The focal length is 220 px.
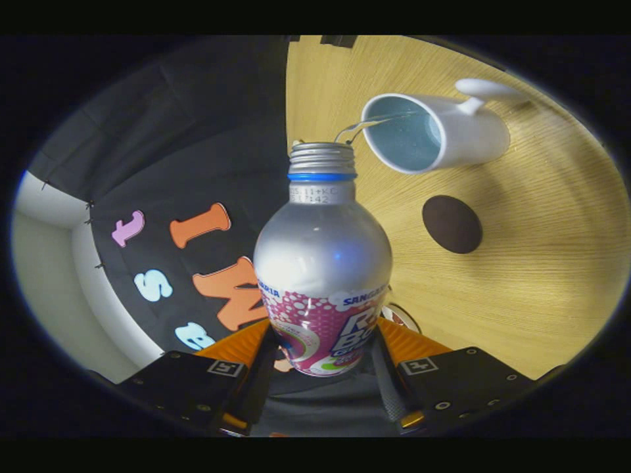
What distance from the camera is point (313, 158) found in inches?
3.20

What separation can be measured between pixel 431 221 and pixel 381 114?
0.186 meters

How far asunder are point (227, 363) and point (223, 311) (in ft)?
2.817

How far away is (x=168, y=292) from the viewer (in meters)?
0.735

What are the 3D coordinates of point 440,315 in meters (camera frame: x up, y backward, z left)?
(-0.169, -0.331, -0.237)

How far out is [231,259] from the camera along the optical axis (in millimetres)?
805

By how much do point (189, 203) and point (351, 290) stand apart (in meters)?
0.866

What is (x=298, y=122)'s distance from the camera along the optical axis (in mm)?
499

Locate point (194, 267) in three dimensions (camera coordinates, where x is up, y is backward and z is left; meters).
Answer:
(-0.140, -0.767, 0.488)

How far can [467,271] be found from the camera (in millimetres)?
232

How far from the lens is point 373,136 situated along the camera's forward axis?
0.151m

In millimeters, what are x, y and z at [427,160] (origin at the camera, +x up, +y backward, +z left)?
(70, -144, -88)

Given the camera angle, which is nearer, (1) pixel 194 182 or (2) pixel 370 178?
(2) pixel 370 178

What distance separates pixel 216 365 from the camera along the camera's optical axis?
0.069m

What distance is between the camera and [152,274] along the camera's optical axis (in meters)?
0.714

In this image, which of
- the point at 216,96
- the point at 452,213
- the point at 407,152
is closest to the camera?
the point at 407,152

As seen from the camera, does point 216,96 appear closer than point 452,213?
No

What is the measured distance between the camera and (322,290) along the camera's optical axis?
81mm

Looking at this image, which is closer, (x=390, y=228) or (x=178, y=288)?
(x=390, y=228)

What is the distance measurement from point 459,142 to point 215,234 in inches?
33.03

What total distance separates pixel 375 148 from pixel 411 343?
0.515 feet

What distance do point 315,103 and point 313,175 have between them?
39.6cm

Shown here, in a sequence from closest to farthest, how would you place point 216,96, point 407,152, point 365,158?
point 407,152
point 365,158
point 216,96
